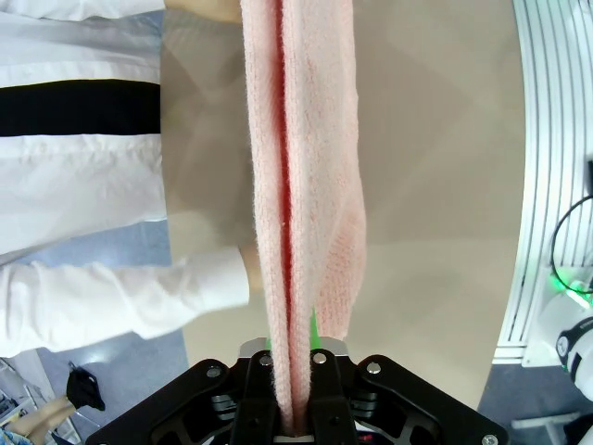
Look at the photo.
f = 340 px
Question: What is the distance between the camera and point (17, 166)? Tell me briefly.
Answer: I'd say 31.0cm.

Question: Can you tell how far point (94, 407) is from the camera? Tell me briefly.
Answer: Roughly 214.2cm.

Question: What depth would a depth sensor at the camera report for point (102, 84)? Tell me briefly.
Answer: Depth: 40.1cm.

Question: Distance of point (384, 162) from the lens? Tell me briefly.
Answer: Close to 46.5cm.

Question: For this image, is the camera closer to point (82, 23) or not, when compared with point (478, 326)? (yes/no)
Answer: Yes

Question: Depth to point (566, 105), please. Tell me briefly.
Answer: The depth is 46.4cm.

